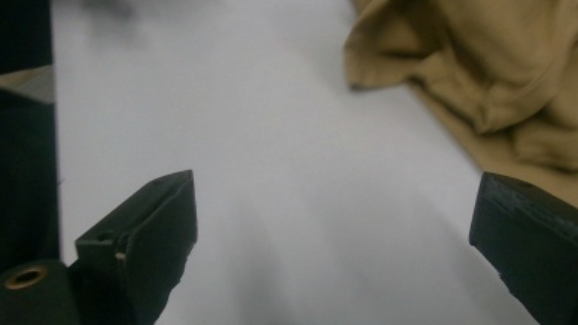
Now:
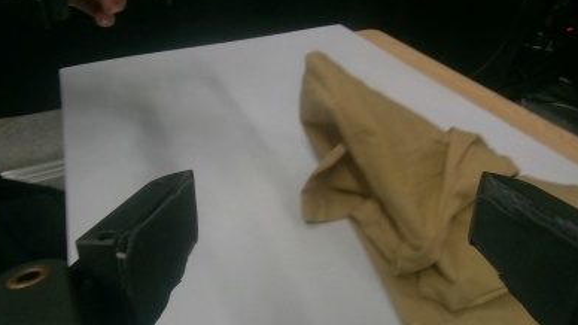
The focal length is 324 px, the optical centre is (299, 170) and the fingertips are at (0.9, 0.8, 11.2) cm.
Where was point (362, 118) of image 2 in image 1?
out of view
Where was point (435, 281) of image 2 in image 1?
[543, 134]
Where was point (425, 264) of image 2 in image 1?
[530, 110]
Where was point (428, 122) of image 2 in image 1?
out of view
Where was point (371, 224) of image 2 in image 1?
[441, 80]
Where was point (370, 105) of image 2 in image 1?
out of view
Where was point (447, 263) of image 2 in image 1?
[567, 102]
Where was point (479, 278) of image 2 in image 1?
out of view
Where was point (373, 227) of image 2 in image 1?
[444, 83]
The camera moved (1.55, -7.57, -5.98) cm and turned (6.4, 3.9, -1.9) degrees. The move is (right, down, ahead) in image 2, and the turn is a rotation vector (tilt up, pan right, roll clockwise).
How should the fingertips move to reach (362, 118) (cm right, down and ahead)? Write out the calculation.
Same point in image 1: out of view, so can't triangulate
Depth by eye ≈ 24.6 cm
Right of the camera = (x - centre x) · depth / focal length = (362 - 299) · 24.6 / 324 = 4.8 cm
Down from the camera = (y - centre y) · depth / focal length = (118 - 170) · 24.6 / 324 = -3.9 cm
Offset = (right, down, depth) - fingertips = (4.8, -3.9, 24.6) - (0.9, 0.8, 11.2) = (3.9, -4.7, 13.4) cm
Is that point where the fingertips would close? no
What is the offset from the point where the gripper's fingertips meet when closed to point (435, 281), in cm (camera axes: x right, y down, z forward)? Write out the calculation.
Same point in image 1: (543, 134)
Lens distortion: small
With the camera's turn undone = (543, 134) rotated by (-6.4, -3.9, 1.9) degrees = (509, 178)
Shift in y = 178 - 281 = -103 px
Pixels from centre = 178 - 170 = 8 px
Depth = (focal length · move down - pixels from centre · move ahead) / shift = (324 · (-7.57) - 8 · (-5.98)) / (-103) = (-2452.68 - (-47.84)) / (-103) = -2404.84 / (-103) = 23.3 cm
Right of the camera = (x - centre x) · depth / focal length = (435 - 299) · 23.3 / 324 = 9.8 cm
Down from the camera = (y - centre y) · depth / focal length = (281 - 170) · 23.3 / 324 = 8.0 cm
Offset = (right, down, depth) - fingertips = (9.8, 8.0, 23.3) - (0.9, 0.8, 11.2) = (8.9, 7.2, 12.1) cm
Is that point where the fingertips would close? no
